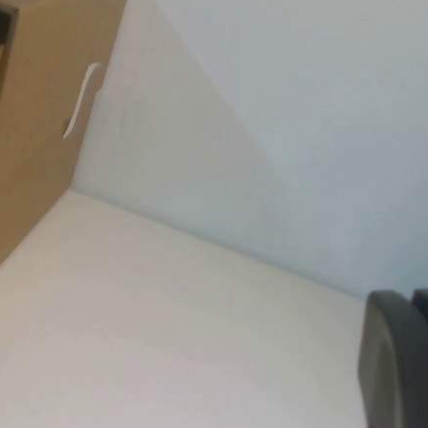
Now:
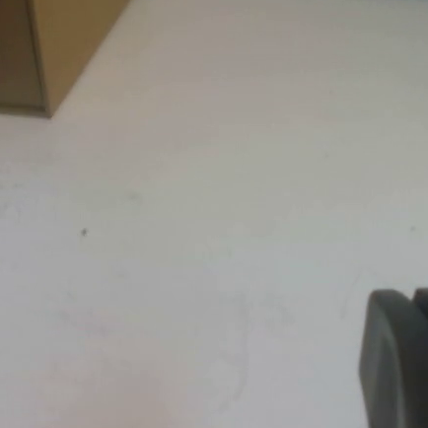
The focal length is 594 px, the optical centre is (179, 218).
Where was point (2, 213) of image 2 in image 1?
out of view
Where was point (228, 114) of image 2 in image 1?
[96, 387]
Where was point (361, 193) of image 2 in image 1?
out of view
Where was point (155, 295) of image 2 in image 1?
out of view
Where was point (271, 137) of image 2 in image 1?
[125, 426]
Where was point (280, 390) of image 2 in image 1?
out of view
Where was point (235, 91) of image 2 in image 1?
[111, 358]
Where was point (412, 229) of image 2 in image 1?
out of view
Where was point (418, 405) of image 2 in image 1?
on the gripper
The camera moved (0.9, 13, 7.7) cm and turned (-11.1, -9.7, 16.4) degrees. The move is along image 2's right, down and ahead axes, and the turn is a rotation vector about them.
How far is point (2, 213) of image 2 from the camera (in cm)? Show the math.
Same point in image 1: out of view, so can't triangulate
Depth by eye: about 36.7 cm
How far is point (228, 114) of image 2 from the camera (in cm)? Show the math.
Same point in image 1: (96, 387)
Lens distortion: small
With the camera's turn undone = (96, 387) rotated by (11.1, 9.7, -16.4) degrees = (230, 270)
Disparity in y = 270 - 114 = 156 px
Pixels from centre = 270 - 218 = 52 px
Depth = (focal length * move down - pixels from centre * move ahead) / disparity = (594 * 13 - 52 * 7.7) / 156 = (7722 - 400.4) / 156 = 7321.6 / 156 = 46.9 cm
